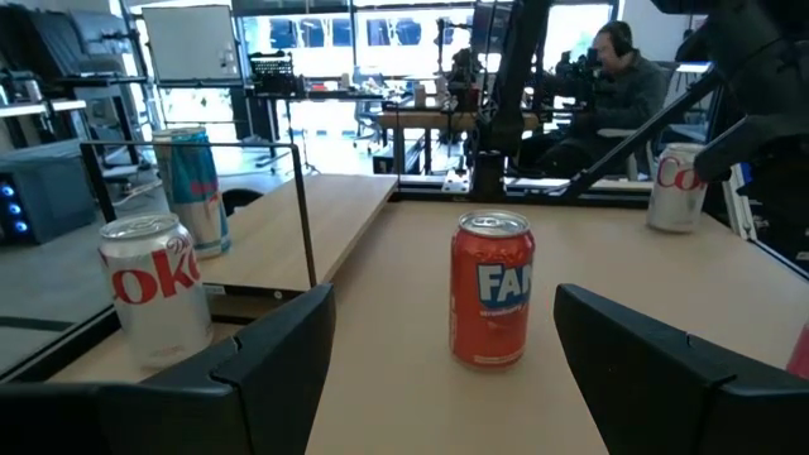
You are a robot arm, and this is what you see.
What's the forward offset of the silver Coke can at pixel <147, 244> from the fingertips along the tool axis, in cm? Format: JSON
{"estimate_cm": 19.0}
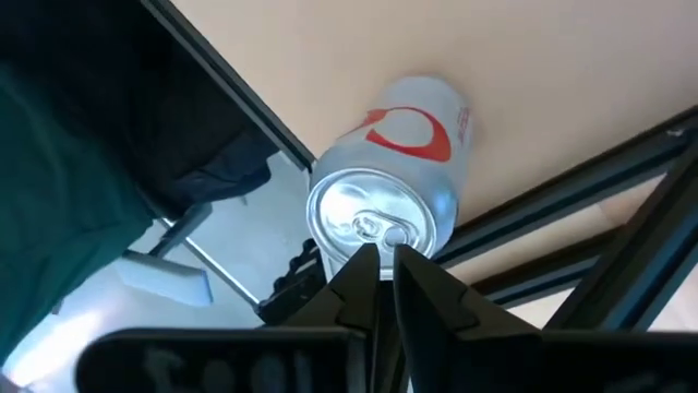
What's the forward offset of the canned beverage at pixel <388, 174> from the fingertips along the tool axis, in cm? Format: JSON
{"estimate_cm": 1.7}
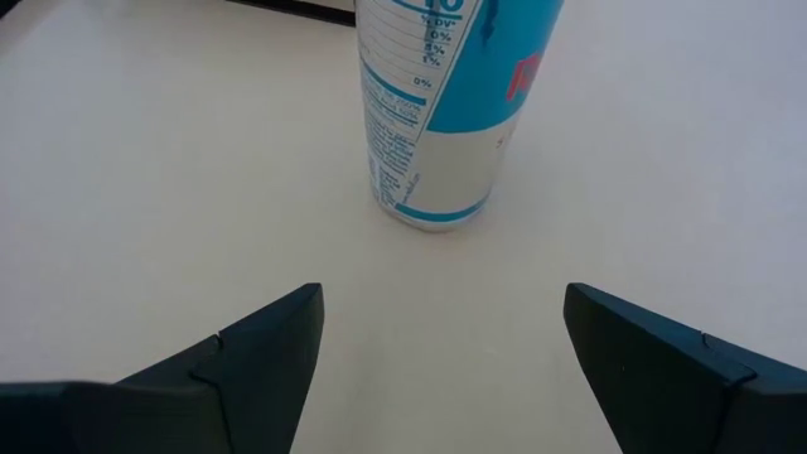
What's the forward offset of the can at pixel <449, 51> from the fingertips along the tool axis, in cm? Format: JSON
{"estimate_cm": 0.9}
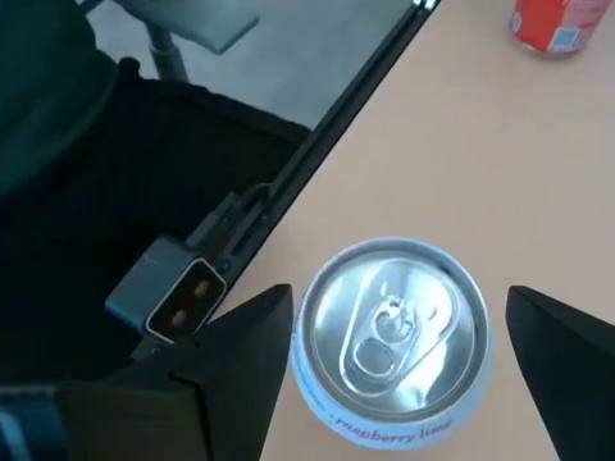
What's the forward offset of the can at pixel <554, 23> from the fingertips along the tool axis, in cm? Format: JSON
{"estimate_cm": 25.2}
